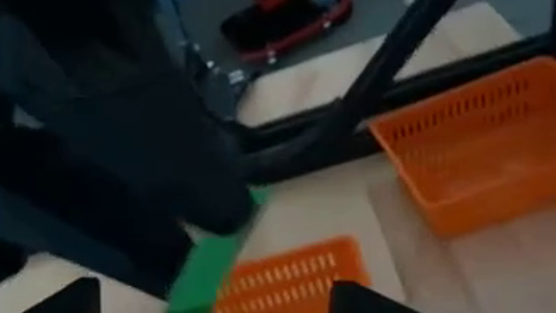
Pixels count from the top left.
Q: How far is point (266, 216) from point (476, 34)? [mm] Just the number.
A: 311
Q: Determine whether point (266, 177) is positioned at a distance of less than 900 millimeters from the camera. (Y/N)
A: Y
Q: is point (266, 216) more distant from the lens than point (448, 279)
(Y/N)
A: Y
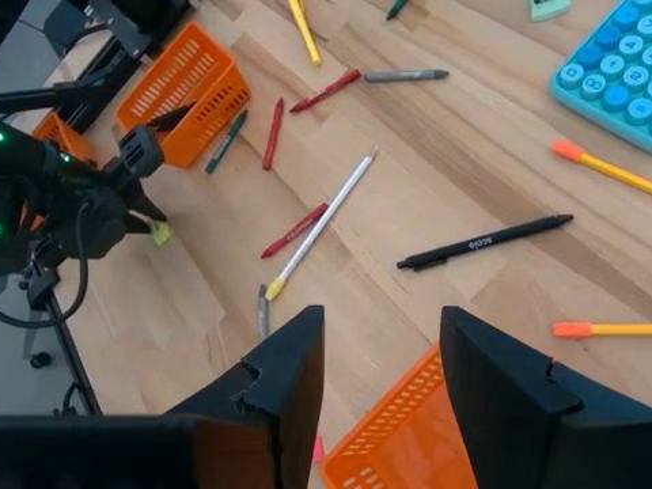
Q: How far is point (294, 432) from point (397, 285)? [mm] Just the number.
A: 326
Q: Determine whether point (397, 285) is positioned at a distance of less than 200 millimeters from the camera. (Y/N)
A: N
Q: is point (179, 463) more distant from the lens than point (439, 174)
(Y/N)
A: N
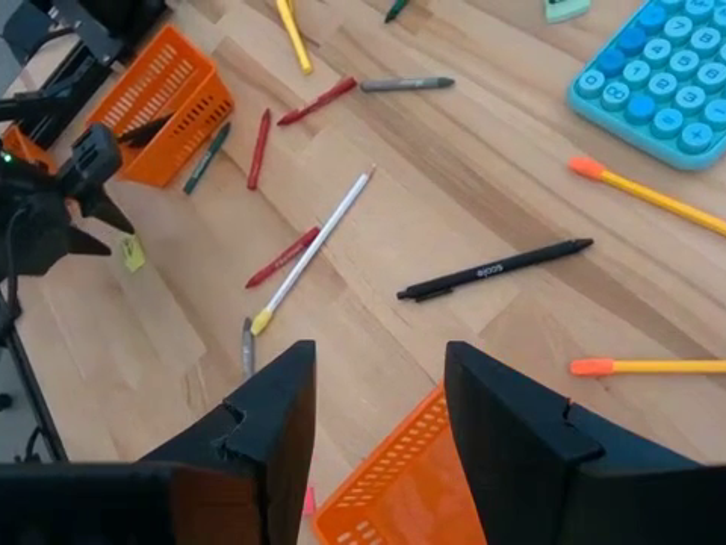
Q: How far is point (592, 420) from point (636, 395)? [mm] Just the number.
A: 290
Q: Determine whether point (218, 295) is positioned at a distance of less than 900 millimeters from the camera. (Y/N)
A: Y
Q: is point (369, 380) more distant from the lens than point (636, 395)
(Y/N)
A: Y
